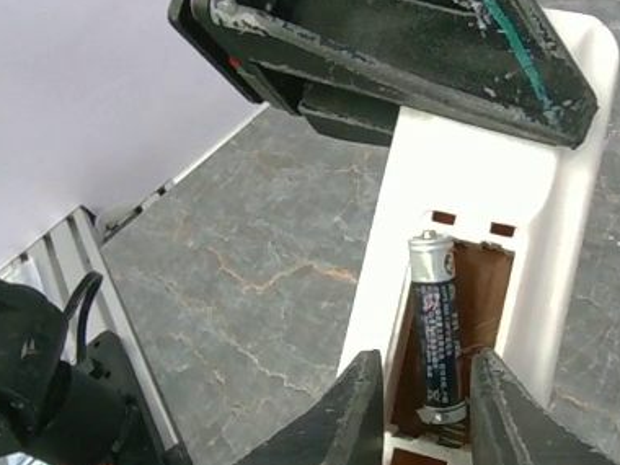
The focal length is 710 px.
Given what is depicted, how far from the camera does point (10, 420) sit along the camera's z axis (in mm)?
430

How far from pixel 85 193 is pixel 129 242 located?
11.5 centimetres

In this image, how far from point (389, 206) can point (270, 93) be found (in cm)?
5.4

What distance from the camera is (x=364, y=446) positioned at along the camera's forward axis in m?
0.10

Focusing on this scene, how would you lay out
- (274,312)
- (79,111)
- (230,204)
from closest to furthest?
(274,312)
(230,204)
(79,111)

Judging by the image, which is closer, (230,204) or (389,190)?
(389,190)

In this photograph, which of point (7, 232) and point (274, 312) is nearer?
point (274, 312)

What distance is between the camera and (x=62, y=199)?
0.76 meters

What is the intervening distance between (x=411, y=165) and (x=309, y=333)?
336mm

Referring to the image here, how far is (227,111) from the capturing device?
0.78m

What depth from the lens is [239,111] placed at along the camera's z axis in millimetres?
788

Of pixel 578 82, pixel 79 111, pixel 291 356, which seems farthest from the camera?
pixel 79 111

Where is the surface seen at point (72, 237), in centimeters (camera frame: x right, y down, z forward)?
(-22.7, 0.7, 74.1)

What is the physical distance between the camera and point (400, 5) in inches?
6.25

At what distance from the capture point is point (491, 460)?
99 millimetres

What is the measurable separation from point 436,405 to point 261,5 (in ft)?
0.31

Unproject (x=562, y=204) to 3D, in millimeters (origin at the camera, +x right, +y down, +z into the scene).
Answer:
(56, -6, 151)

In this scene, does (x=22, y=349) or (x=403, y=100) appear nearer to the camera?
(x=403, y=100)

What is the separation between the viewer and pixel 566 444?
88mm

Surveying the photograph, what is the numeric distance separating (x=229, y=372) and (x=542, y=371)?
14.96 inches

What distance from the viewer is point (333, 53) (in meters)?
0.15

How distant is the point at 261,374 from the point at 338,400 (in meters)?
0.38

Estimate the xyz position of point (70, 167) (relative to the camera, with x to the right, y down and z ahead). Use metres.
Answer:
(-0.229, -0.062, 0.750)
